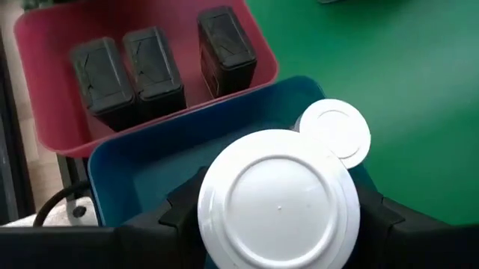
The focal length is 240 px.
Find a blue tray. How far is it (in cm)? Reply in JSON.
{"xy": [142, 164], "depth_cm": 23.1}
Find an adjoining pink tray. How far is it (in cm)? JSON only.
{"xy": [57, 27], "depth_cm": 20.6}
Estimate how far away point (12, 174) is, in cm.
21.5
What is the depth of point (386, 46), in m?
0.307
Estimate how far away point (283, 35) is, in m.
0.297
